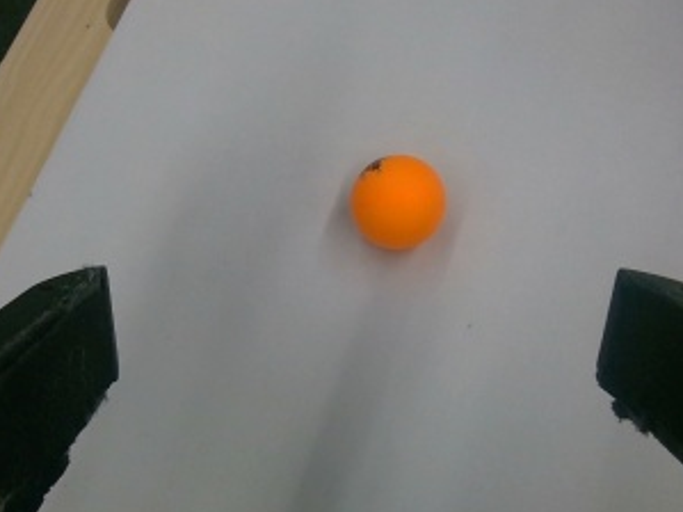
<question>How far into the scene is the ball @ (400, 202), counting from the camera? A rough figure will do. Use a full sentence.</question>
<answer>Measured from the camera, the ball @ (400, 202) is 20 cm away.</answer>
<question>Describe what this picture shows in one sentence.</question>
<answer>An orange ball with a small dark mark sits on a pale surface between two dark gripper fingers.</answer>
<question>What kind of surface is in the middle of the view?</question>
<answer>A plain, light grey or white flat surface.</answer>
